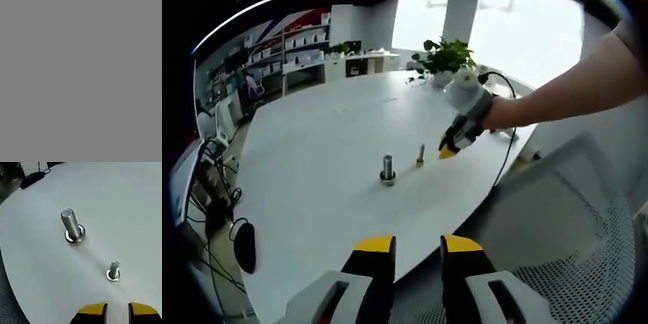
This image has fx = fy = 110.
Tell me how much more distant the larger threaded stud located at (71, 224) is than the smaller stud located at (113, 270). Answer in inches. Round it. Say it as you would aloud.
one inch
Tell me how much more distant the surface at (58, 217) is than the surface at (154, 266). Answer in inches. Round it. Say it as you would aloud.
four inches
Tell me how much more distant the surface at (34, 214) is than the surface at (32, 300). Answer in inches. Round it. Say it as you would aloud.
four inches
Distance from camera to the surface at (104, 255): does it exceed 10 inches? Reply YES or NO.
NO
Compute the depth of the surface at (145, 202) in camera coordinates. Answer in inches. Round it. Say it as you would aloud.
nine inches
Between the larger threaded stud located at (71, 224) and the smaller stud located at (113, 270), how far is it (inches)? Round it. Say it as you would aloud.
three inches
